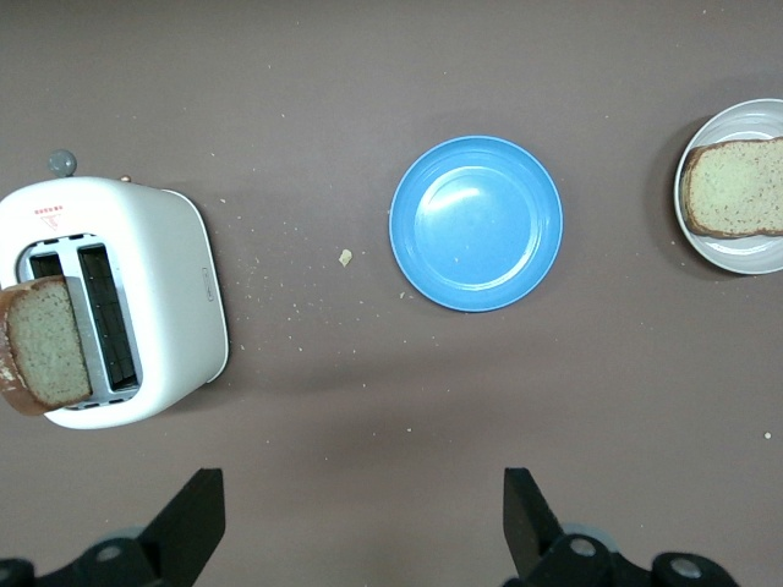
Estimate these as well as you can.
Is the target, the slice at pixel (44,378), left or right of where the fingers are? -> Left
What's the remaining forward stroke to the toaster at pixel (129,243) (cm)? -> 24.7 centimetres
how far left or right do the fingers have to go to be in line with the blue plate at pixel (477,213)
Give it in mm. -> 106 millimetres right
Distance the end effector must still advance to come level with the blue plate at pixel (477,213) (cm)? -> 40.2 centimetres
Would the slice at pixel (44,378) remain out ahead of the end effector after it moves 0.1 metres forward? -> Yes
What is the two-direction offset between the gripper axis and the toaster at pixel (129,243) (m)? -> 0.218 metres left / 0.088 metres up
